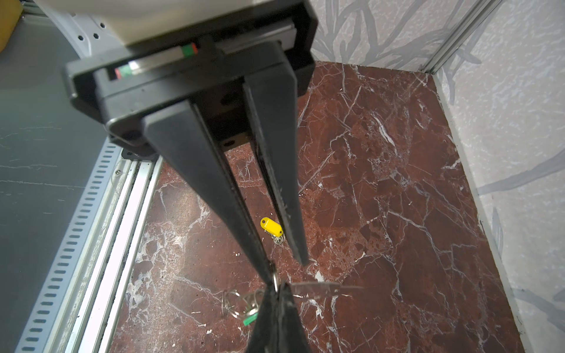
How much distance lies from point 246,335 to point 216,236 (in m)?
0.162

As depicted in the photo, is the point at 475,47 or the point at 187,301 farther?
the point at 475,47

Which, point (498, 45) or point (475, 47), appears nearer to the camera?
point (498, 45)

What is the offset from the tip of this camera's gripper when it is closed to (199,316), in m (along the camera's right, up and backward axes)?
(-0.125, -0.167, -0.239)

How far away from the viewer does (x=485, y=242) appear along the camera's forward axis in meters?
0.422

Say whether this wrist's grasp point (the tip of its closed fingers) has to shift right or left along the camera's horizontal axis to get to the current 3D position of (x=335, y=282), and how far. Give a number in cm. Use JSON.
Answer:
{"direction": "right", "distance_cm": 11.2}

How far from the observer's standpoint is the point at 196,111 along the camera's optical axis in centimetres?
7.2

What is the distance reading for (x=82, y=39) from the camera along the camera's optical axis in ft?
0.905

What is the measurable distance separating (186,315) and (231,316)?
7.4cm

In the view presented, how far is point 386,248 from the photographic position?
400 mm

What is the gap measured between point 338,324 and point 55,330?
0.454 metres

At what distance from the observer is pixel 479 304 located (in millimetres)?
376

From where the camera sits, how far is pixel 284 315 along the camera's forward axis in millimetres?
71

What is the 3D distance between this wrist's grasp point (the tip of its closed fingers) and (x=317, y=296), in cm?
31.4

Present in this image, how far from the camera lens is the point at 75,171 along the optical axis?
0.404m

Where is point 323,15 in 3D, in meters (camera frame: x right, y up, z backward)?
(0.133, 0.417, -0.545)

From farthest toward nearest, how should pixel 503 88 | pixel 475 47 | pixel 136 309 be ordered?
pixel 475 47
pixel 503 88
pixel 136 309

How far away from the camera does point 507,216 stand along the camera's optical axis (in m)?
0.428

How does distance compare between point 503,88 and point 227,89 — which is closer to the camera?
point 227,89

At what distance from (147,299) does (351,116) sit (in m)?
0.568

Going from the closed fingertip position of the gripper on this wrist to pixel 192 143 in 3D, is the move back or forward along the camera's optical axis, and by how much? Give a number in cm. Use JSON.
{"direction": "back", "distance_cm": 2.2}

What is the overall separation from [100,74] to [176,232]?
359mm

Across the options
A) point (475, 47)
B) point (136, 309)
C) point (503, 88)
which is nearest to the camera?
point (136, 309)

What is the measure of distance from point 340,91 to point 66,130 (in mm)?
662

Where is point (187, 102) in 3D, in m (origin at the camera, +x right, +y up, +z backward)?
(-0.031, 0.025, -0.071)

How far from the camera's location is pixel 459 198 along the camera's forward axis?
456 mm

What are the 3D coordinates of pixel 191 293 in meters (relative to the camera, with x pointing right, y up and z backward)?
(-0.146, -0.187, -0.344)
